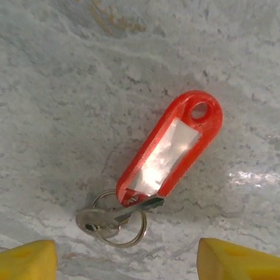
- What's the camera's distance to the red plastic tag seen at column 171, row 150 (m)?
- 0.099 m
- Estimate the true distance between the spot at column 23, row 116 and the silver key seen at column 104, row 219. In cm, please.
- 5.0 cm
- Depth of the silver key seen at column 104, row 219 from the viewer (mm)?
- 109 mm
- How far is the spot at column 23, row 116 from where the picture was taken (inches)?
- 3.8 in
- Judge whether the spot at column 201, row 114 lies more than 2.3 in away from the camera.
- yep
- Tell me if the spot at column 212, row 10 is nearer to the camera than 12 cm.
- yep
